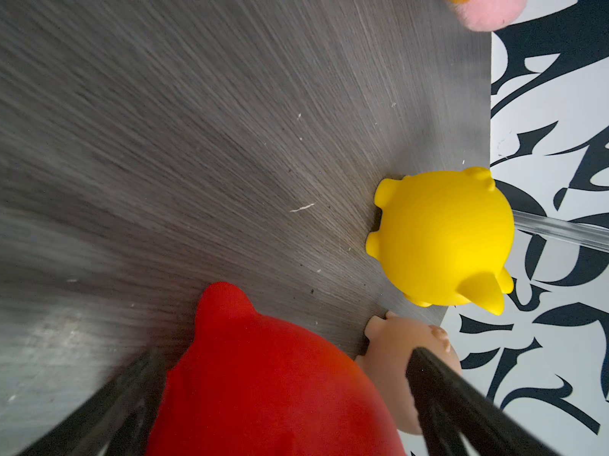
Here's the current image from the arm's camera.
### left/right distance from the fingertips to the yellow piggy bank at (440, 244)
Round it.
right by 12 cm

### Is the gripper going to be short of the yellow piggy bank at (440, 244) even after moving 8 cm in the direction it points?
yes

